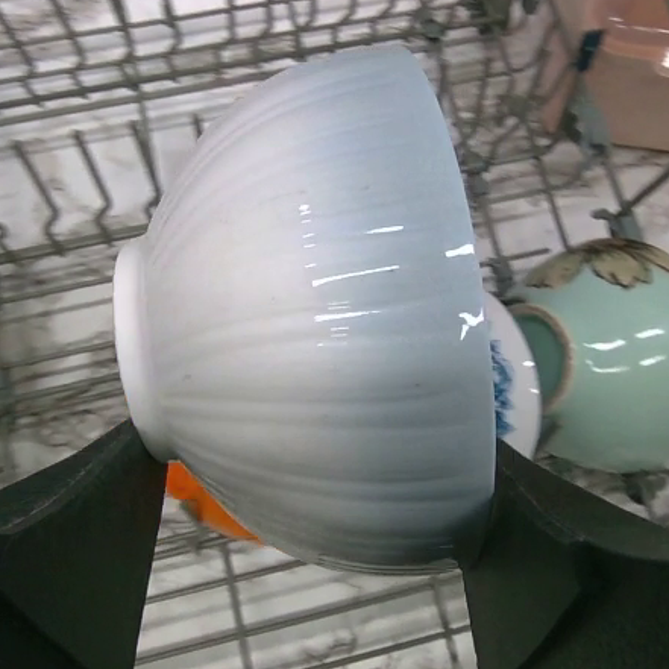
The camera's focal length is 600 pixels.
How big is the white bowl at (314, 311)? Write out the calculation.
Real size ≈ 9.9 cm
Edge pixels: (263, 82), (338, 568)
Size in pixels = sqrt((338 - 263)^2 + (568 - 82)^2) = 492 px
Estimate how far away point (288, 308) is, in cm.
10.2
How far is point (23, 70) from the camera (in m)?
0.42
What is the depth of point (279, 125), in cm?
11.2
